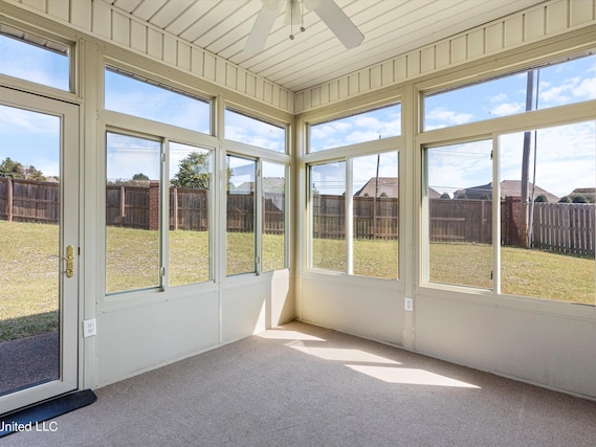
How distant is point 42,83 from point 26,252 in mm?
1155

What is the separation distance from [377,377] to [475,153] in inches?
82.6

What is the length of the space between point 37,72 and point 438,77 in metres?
3.17

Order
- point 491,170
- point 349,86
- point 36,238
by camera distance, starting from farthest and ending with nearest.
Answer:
1. point 349,86
2. point 491,170
3. point 36,238

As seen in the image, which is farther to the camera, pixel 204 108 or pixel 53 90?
pixel 204 108

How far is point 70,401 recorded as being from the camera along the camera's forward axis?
2290mm

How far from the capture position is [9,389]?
7.13 feet

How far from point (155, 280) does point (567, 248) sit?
3.32 metres

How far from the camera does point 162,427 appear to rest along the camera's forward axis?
204 centimetres

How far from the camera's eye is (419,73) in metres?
3.13

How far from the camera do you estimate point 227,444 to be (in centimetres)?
188

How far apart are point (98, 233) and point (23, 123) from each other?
868mm

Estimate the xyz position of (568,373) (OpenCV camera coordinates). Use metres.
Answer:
(1.98, 1.10, 2.42)

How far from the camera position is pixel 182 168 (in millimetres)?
3081

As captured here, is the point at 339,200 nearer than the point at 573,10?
No

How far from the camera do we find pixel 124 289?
2.71 meters

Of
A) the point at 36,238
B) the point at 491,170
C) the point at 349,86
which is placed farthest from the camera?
the point at 349,86

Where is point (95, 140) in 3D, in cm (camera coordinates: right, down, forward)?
(-152, -62, 252)

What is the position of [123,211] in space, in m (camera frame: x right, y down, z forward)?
(-1.41, -0.09, 2.70)

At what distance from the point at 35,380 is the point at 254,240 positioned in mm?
2163

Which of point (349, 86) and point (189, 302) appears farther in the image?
point (349, 86)

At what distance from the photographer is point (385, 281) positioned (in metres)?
3.44

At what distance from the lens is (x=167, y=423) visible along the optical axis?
81.8 inches
